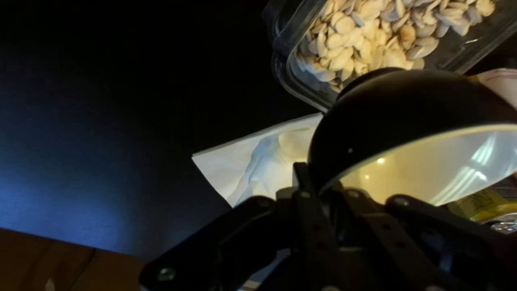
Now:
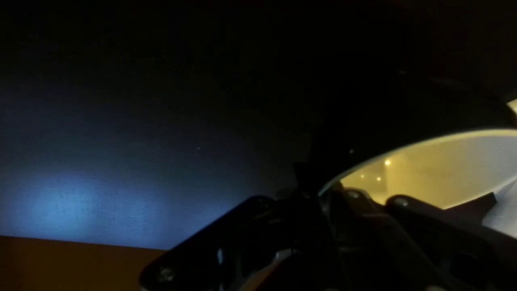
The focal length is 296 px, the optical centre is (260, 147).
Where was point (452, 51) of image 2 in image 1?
[168, 105]
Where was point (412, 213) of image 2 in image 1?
on the gripper
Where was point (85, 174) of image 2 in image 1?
out of view
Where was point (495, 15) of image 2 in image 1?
[185, 91]
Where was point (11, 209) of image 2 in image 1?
out of view
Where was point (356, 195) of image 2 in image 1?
on the gripper
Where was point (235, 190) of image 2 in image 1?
[34, 169]
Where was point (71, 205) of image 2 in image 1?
out of view
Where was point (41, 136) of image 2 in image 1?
out of view
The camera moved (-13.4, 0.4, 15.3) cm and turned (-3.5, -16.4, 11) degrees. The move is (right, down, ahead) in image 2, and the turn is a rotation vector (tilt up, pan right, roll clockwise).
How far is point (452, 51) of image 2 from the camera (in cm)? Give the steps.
Match in image 1: (168, 105)
Lens distortion: small
With the camera's turn undone = (168, 105) rotated by (3.5, 16.4, -11) degrees = (247, 99)
Parallax in x = 247 - 452 = -205 px
Pixels from centre = 247 - 260 = -13 px
Depth = (focal length * move right - pixels from centre * move ahead) / parallax = (296 * (-13.4) - (-13) * 15.3) / (-205) = (-3966.4 - (-198.9)) / (-205) = -3767.5 / (-205) = 18.4 cm
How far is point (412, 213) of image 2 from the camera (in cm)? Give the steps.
Match in image 1: it moves with the camera, so can't triangulate
Depth: about 11.2 cm
